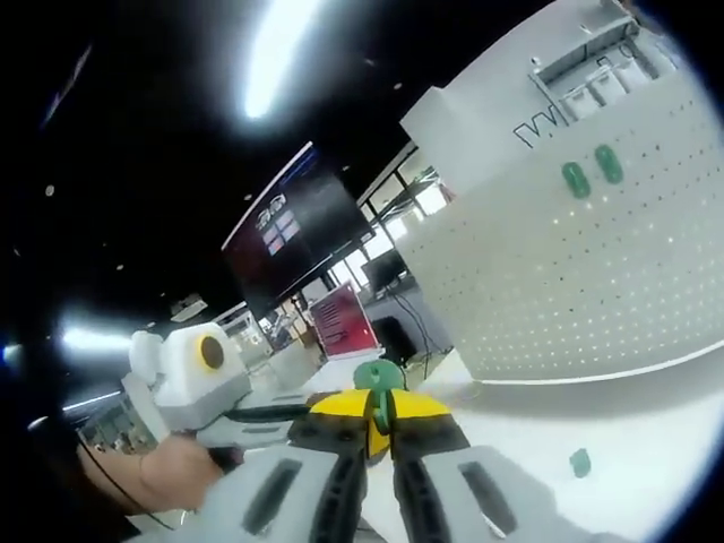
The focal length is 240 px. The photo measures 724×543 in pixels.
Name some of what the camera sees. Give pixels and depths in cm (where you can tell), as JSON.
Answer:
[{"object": "perforated board", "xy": [566, 283], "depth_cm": 25.0}, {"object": "worktop", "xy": [634, 441]}, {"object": "dark screen", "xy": [289, 226], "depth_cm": 70.2}]

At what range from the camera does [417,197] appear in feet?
13.19

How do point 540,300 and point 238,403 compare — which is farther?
point 540,300

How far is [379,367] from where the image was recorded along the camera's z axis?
0.435 ft

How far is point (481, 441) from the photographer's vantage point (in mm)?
315

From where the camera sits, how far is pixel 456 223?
0.35m

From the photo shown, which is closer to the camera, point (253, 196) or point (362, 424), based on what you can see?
point (362, 424)

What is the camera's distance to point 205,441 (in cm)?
8.9

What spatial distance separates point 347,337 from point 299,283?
0.25 meters

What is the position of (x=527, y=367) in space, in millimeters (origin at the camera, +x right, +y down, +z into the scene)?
(278, 165, 356)

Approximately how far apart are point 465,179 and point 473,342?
261.0 cm

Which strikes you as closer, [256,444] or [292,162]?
[256,444]

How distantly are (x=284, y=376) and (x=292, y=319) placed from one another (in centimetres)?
122.7

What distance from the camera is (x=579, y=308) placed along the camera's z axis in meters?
0.24

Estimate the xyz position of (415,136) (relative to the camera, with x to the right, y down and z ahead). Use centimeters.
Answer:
(50.2, -182.1, 266.9)

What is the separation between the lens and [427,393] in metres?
0.57

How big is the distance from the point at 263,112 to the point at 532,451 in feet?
7.51

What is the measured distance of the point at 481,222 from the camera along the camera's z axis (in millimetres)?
314
